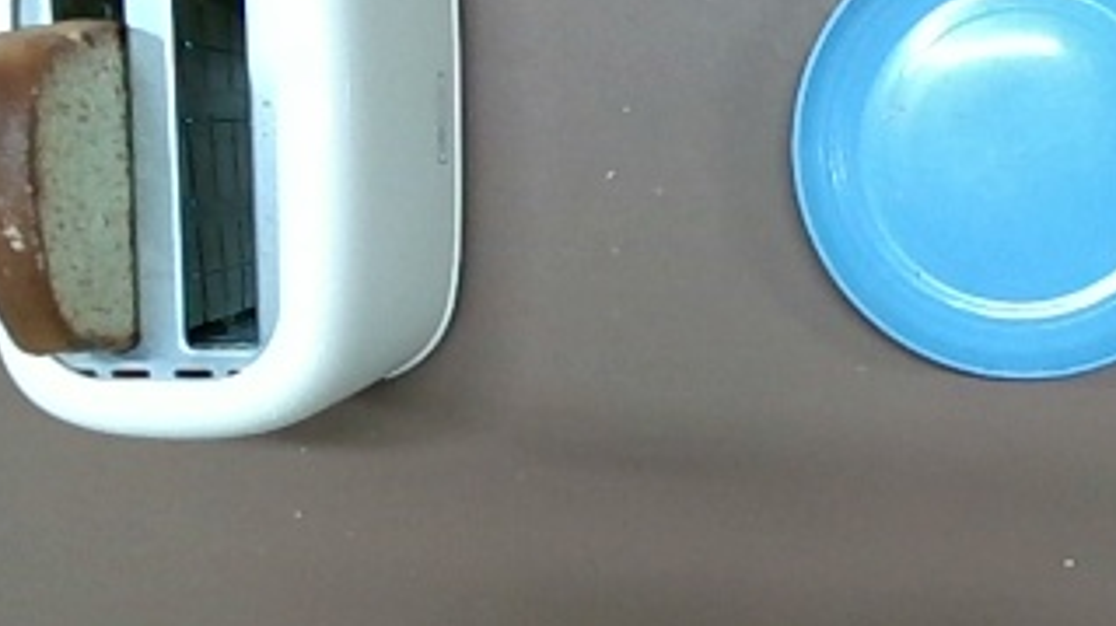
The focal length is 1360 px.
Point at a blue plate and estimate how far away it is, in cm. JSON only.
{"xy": [1030, 127], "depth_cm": 58.1}
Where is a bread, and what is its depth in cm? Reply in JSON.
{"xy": [50, 92], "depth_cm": 40.3}
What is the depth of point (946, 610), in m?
0.614
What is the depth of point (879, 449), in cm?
60.8
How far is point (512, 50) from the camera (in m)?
0.598
